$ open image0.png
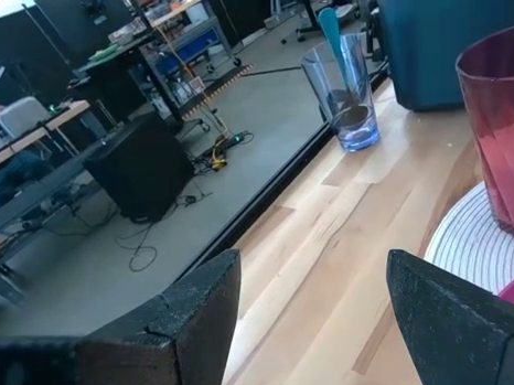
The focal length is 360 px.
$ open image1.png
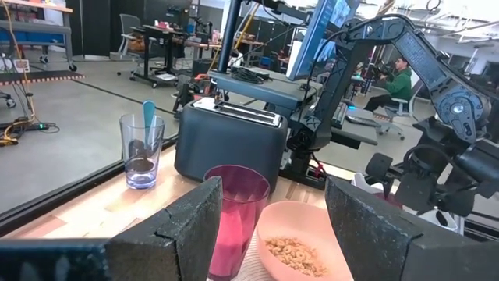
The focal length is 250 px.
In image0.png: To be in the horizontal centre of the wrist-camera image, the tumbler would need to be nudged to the left.
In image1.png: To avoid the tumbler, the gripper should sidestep right.
